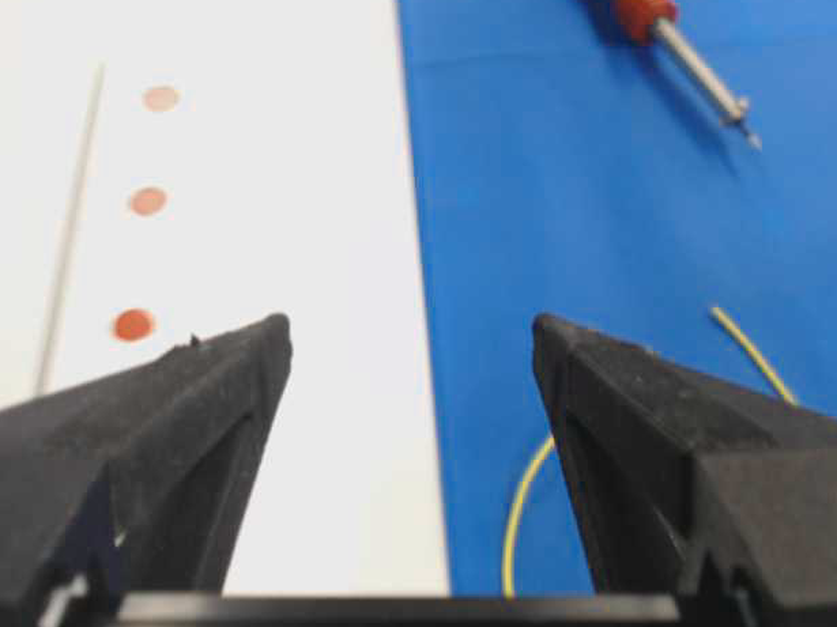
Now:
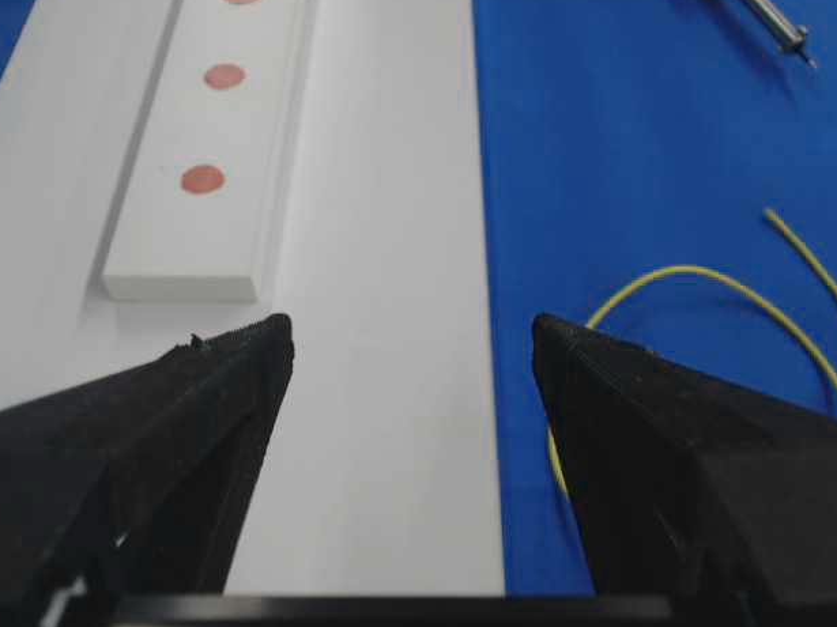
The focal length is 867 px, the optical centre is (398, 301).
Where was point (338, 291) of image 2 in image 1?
[282, 431]
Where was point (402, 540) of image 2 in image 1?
out of view
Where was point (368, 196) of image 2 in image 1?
[308, 317]
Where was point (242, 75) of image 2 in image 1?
[165, 197]
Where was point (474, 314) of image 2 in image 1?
[422, 447]
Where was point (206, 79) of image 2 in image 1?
[129, 205]
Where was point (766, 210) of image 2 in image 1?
[713, 308]
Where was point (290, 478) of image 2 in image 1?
out of view
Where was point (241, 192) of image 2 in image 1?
[175, 335]
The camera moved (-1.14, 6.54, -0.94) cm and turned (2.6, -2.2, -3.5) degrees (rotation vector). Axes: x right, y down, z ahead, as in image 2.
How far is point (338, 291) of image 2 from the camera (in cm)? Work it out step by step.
In image 1: (282, 431)
Lens distortion: small
Corrected for the turn = (282, 431) rotated by (-2.6, 2.2, 3.5) degrees = (306, 464)
Shift in y = 464 - 291 = 173 px
Pixels from centre = 464 - 301 = 163 px
Depth = (focal length * move down - pixels from centre * move ahead) / shift = (867 * 6.54 - 163 * (-0.94)) / 173 = (5670.18 - (-153.22)) / 173 = 5823.4 / 173 = 33.7 cm
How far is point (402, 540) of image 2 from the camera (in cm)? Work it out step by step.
In image 1: out of view, so can't triangulate
Estimated depth: about 27.3 cm
